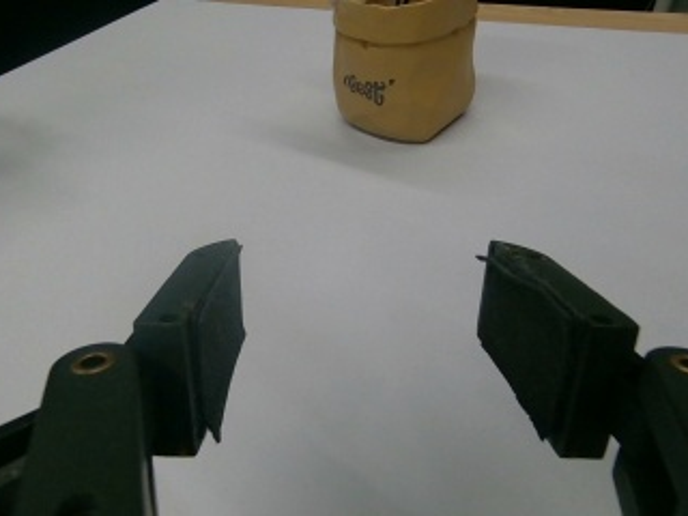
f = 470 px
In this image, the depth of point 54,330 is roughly 21 centimeters.
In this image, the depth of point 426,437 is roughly 16 centimeters.
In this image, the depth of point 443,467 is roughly 15 centimeters.
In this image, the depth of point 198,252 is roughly 9 centimeters.
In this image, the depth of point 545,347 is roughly 8 centimeters.
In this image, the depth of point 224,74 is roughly 40 centimeters.
